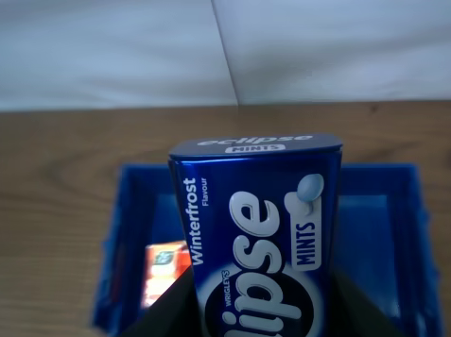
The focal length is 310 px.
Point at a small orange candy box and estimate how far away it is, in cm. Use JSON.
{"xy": [164, 267], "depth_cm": 32.7}
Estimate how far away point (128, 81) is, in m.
0.361
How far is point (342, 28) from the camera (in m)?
0.274
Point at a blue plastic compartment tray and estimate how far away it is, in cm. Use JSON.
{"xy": [126, 227], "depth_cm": 31.0}
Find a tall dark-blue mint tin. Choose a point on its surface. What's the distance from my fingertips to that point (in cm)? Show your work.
Where the fingertips would meet: at (272, 267), depth: about 9.9 cm
Tall dark-blue mint tin: at (253, 222), depth: about 6.1 cm
Ahead = object depth - fingertip depth = 6.1 - 9.9 = -3.8 cm
Right of the fingertips: about -0.4 cm
Down from the fingertips: about -2.1 cm
Total distance = sqrt(ahead^2 + right^2 + down^2) = sqrt((-3.8)^2 + (-0.4)^2 + (-2.1)^2) = 4.4 cm
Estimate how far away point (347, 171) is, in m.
0.322
